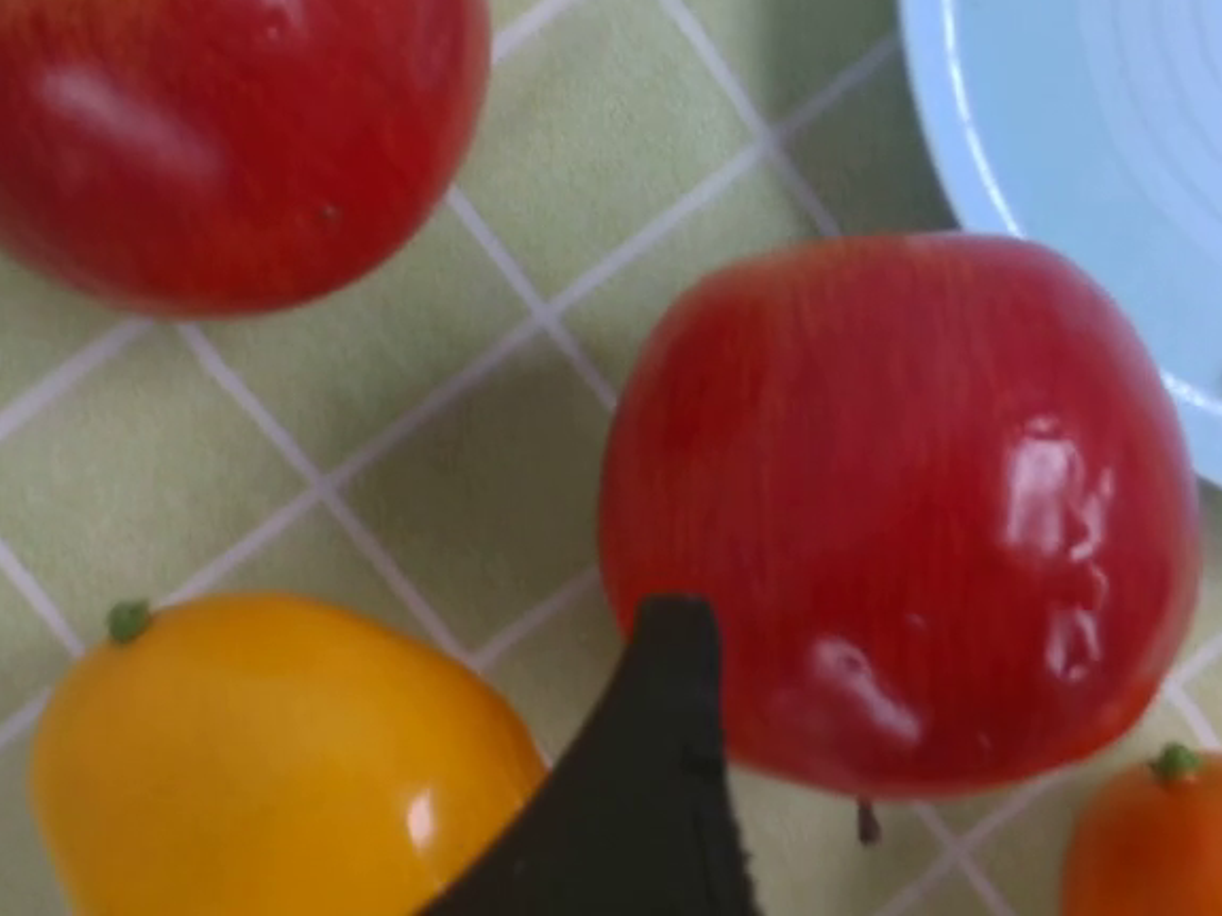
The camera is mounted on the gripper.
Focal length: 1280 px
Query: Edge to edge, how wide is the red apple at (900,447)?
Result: About 75 millimeters.
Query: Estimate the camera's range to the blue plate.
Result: About 214 millimeters.
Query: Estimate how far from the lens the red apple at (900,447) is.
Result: About 145 millimeters.
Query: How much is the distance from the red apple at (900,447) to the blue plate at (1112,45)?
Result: About 107 millimeters.
